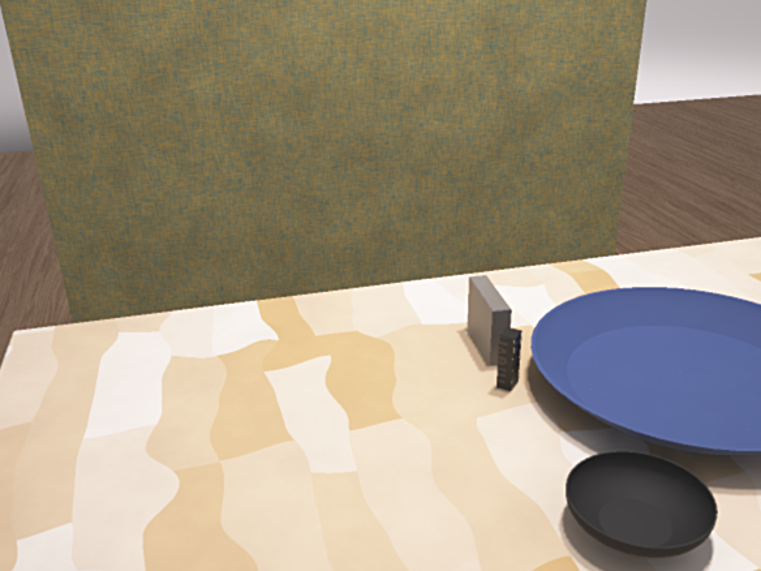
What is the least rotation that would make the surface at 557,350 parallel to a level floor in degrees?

39 degrees

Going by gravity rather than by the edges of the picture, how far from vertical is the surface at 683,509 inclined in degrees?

60 degrees

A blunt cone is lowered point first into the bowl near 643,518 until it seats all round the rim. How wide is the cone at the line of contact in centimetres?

9.0 cm

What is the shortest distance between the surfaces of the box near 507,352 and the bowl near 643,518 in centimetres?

12.3 cm

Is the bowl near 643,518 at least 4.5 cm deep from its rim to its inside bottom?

no

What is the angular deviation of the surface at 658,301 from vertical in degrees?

48 degrees

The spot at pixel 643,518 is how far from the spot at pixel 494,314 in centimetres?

21.6 cm

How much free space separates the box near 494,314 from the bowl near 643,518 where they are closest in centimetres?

16.5 cm

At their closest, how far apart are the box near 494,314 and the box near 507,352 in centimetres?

2.1 cm

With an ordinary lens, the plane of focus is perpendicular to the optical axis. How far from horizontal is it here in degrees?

65 degrees

